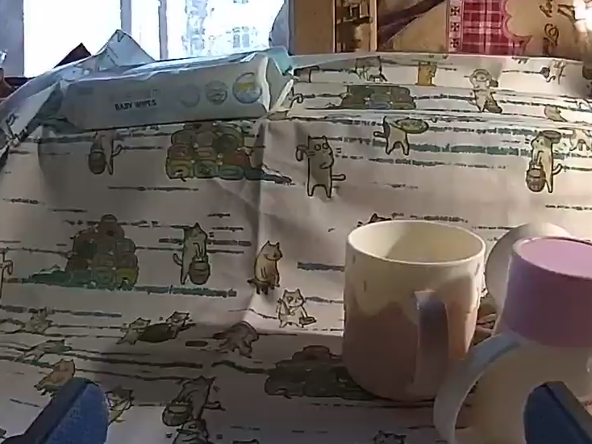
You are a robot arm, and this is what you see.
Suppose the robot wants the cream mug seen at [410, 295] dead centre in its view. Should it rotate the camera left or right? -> right
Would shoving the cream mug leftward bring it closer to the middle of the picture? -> yes
